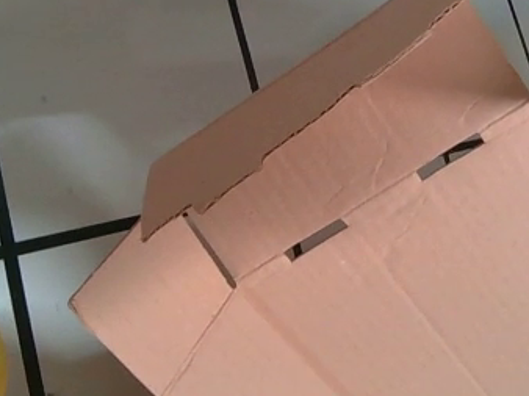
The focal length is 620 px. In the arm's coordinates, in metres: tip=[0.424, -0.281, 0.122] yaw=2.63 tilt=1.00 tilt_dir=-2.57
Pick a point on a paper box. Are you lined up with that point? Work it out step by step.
Paper box: at (392, 359)
Spot straight below the gripper: (102, 354)
Offset right in the picture ~ 0.090 m
Offset up in the picture ~ -0.001 m
Picture right, in the arm's axes = (cos(yaw), sin(yaw)) = (cos(2.63), sin(2.63)) = (-0.872, 0.490)
Picture up, in the arm's axes = (-sin(yaw), cos(yaw)) = (-0.490, -0.872)
Move = offset right * picture right + offset up * picture up = 0.090 * (-0.872, 0.490) + (-0.001) * (-0.490, -0.872) = (-0.078, 0.045) m
Target = tip + move = (0.424, -0.281) + (-0.078, 0.045) = (0.346, -0.236) m
Length of the move = sqrt((-0.078)**2 + 0.045**2) = 0.090 m
Lined up (within 0.02 m)? 0.090 >= 0.02, so no
